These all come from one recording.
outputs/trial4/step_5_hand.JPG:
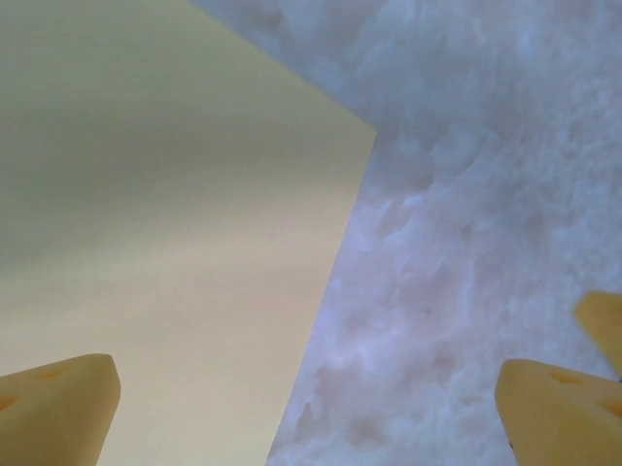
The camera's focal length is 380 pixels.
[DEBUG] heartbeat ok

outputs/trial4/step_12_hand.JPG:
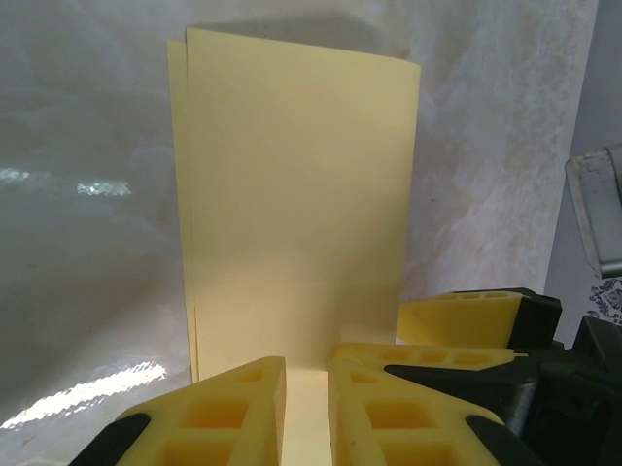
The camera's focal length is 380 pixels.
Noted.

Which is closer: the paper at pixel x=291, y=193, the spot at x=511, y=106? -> the paper at pixel x=291, y=193
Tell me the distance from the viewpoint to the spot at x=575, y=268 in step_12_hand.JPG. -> 53.0 cm
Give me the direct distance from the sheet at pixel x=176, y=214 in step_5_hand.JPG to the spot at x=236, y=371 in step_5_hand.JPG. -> 7.4 cm
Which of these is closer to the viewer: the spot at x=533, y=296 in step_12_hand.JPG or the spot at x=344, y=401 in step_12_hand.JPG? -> the spot at x=344, y=401 in step_12_hand.JPG
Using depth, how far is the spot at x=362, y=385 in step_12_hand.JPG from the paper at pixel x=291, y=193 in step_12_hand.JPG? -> 6.7 cm
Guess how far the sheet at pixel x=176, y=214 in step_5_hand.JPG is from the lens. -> 15.0 cm
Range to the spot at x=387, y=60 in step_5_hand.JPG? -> 20.0 cm
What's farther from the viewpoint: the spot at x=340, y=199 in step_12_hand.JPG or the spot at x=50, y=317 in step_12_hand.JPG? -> the spot at x=340, y=199 in step_12_hand.JPG
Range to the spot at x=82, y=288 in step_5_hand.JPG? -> 13.6 cm
